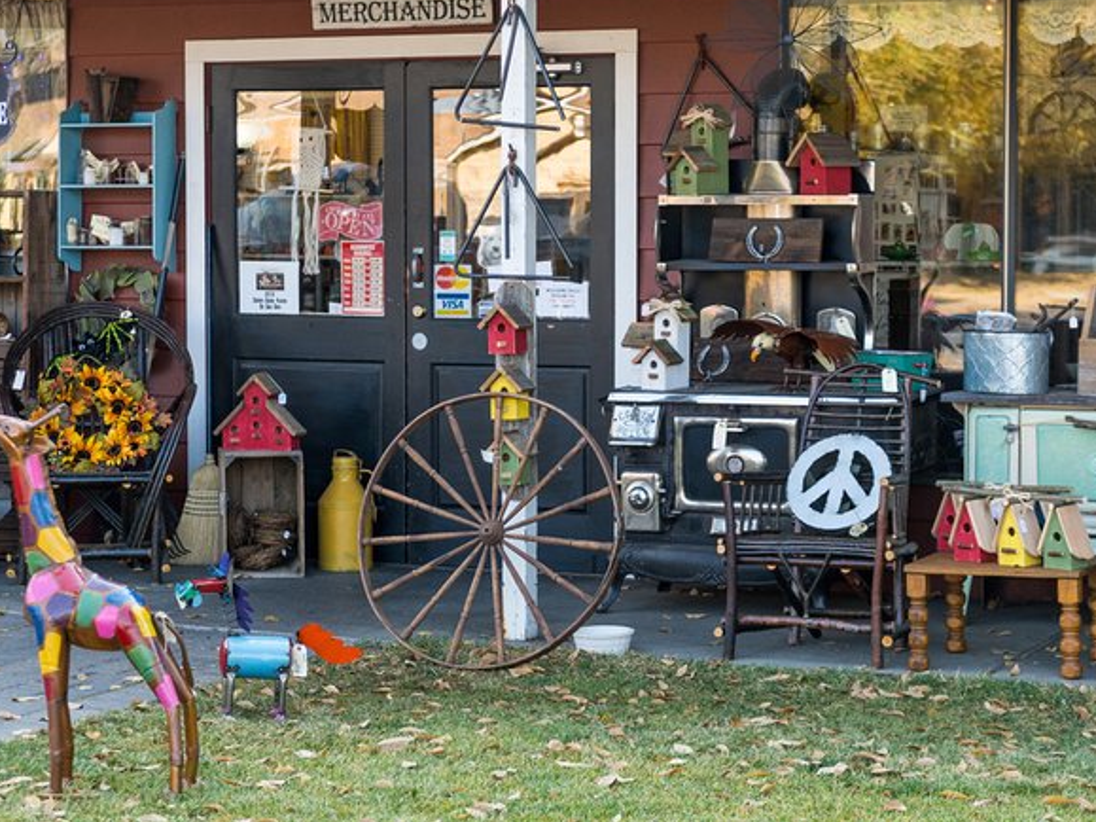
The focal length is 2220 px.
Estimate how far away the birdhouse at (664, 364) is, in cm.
891.4
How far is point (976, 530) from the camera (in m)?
7.82
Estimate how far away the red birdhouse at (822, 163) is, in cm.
907.8
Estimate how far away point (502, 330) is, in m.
8.04
